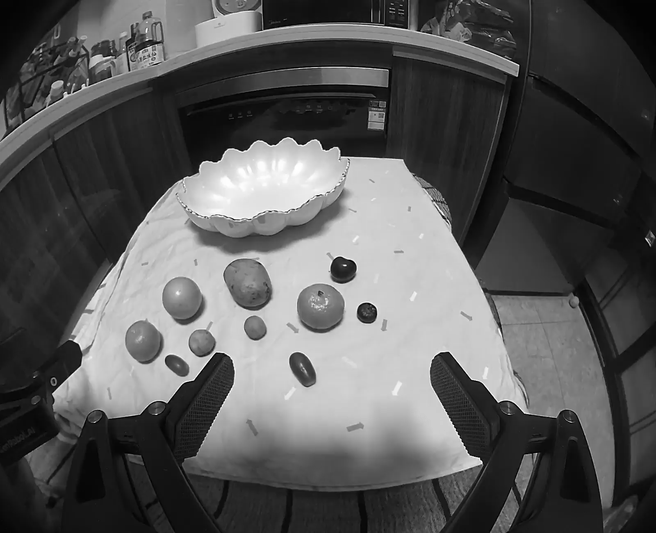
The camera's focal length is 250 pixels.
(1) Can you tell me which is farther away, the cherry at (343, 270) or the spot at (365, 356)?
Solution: cherry at (343, 270)
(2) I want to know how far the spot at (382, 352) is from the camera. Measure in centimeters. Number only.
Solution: 23.5
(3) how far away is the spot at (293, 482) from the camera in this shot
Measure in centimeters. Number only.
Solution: 15.6
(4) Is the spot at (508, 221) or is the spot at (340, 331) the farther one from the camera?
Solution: spot at (508, 221)
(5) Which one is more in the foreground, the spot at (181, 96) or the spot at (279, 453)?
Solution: spot at (279, 453)
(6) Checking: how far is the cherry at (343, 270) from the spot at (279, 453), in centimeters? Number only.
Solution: 20.0
